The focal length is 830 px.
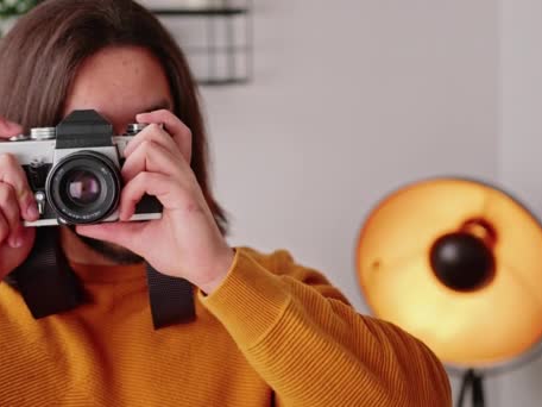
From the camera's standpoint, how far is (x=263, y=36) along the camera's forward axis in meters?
1.77

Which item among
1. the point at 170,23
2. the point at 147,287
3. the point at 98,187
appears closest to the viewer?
the point at 98,187

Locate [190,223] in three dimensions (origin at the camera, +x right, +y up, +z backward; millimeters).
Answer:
(-81, -20, -831)

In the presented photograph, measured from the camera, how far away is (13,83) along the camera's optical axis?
985 millimetres

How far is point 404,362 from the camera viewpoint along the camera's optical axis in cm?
90

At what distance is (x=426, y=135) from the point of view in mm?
1940

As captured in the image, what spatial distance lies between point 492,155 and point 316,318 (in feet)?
4.24

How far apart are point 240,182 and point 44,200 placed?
0.96m

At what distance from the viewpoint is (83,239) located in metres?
1.02

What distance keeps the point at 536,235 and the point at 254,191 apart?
0.60 metres

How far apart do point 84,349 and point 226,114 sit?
90 centimetres

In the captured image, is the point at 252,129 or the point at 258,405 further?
the point at 252,129

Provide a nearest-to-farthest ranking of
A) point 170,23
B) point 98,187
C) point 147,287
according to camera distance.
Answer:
point 98,187, point 147,287, point 170,23

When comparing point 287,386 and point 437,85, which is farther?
point 437,85

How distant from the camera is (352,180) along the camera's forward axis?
1883mm

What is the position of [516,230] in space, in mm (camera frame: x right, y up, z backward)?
(449, -49, -1512)

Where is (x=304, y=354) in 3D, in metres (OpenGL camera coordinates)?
(0.03, -0.15, -0.81)

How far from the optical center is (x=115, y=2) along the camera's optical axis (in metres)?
1.01

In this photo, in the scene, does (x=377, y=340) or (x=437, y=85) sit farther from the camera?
(x=437, y=85)

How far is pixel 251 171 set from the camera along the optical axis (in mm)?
1781

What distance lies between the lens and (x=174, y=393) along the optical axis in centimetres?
93

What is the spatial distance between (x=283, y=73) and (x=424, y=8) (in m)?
0.38
